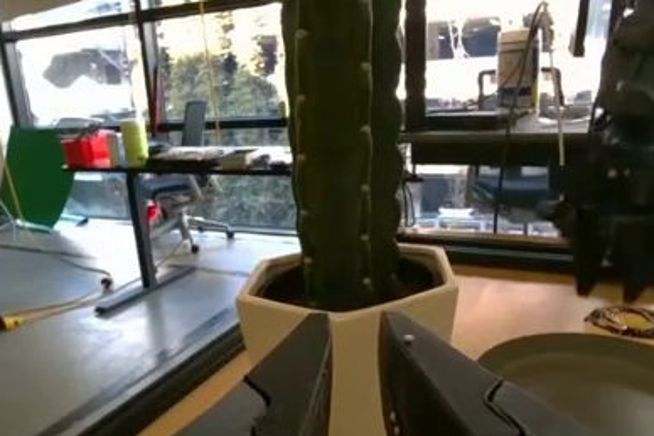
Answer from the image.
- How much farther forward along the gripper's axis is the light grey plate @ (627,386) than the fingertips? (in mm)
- 271 mm
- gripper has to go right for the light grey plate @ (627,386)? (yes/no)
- yes
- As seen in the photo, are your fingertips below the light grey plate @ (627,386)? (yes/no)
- no
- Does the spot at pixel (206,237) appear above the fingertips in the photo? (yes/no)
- yes
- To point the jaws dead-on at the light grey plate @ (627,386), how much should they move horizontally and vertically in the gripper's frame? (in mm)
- right: 244 mm / down: 202 mm
